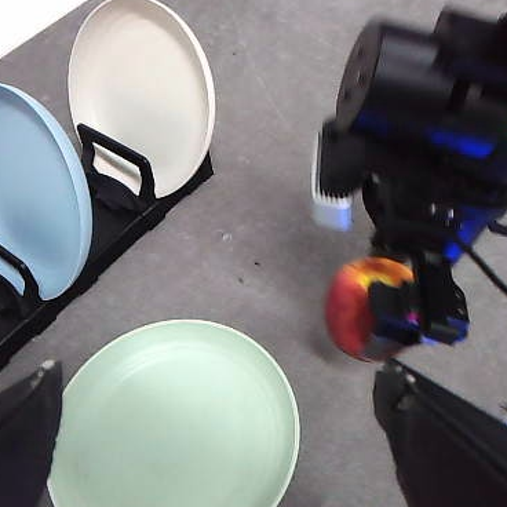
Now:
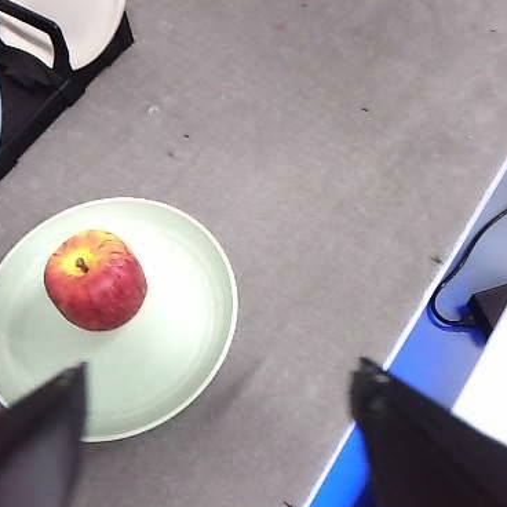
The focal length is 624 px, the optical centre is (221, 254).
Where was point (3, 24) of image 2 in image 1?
[98, 155]
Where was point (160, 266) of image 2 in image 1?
[223, 390]
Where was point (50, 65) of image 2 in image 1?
[136, 193]
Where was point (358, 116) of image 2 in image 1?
hidden
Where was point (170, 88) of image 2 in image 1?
[243, 219]
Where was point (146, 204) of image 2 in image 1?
[215, 329]
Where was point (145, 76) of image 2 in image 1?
[221, 206]
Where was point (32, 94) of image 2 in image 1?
[118, 217]
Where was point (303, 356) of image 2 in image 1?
[365, 499]
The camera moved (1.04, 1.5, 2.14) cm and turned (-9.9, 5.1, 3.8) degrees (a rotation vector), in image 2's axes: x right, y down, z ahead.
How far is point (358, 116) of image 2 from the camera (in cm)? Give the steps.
Same point in image 1: hidden, so can't triangulate
Estimated depth ≈ 57.6 cm
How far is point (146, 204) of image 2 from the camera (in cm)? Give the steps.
Same point in image 1: (215, 329)
Lens distortion: small
Corrected for the turn = (215, 329) rotated by (9.9, -5.1, -3.8) degrees = (161, 223)
Shift in y = 223 - 204 = 19 px
Pixels from centre = 223 - 254 = -31 px
Depth = (focal length · move down - pixels from centre · move ahead) / shift = (624 · 1.5 - (-31) · 2.14) / 19 = (936 - (-66.34)) / 19 = 1002.34 / 19 = 52.8 cm
